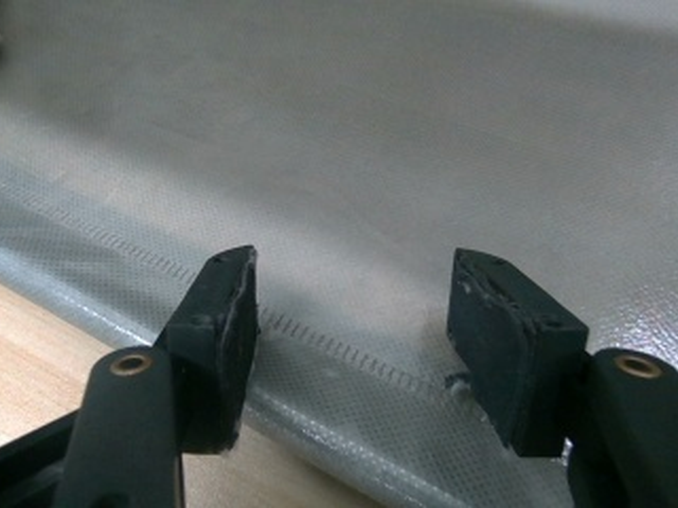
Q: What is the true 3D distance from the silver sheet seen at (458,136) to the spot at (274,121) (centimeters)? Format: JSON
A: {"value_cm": 6.3}
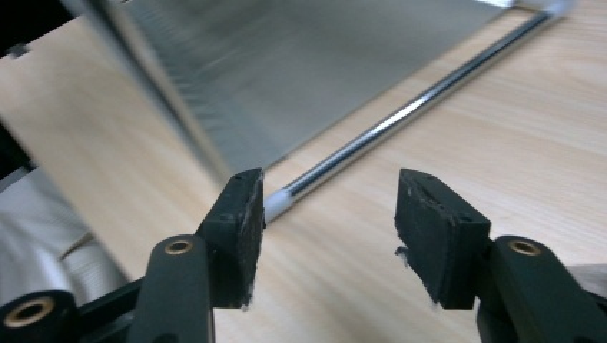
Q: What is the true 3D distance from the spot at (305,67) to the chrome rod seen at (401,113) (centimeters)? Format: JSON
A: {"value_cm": 9.5}
